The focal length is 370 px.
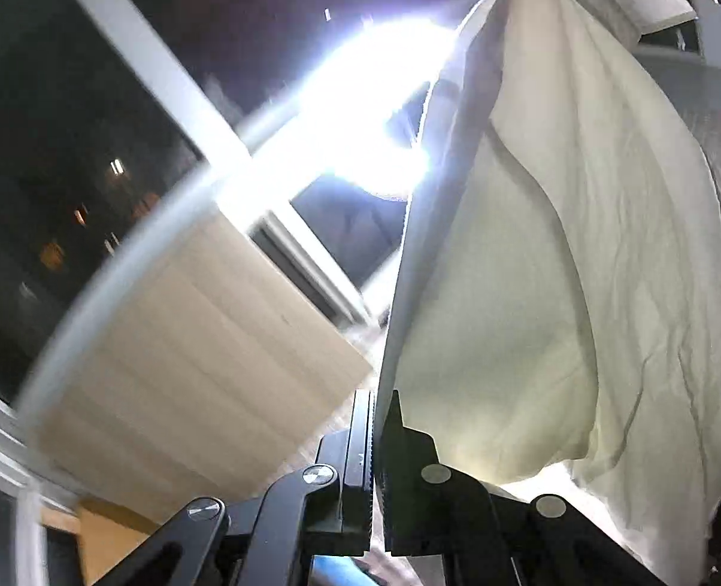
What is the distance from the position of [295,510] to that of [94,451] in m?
0.755

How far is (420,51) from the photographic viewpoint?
61.9cm

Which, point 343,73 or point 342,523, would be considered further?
point 343,73

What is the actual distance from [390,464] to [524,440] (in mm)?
95

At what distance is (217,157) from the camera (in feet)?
2.212

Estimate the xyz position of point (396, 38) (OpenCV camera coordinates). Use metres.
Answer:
(0.063, -0.495, 0.587)

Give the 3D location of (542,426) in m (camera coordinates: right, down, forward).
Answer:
(0.082, 0.060, 0.144)

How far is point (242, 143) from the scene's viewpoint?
2.190 feet

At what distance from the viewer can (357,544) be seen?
6.0 centimetres

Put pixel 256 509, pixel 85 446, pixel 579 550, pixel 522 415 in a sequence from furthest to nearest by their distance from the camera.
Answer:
pixel 85 446
pixel 522 415
pixel 256 509
pixel 579 550

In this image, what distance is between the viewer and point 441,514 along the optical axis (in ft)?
0.204

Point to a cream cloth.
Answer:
(563, 258)

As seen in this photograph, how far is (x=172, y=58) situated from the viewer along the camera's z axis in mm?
554

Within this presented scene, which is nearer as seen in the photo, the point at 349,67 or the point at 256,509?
the point at 256,509

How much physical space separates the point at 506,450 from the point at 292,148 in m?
0.695

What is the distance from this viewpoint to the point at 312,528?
2.36 inches

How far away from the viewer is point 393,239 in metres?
0.911
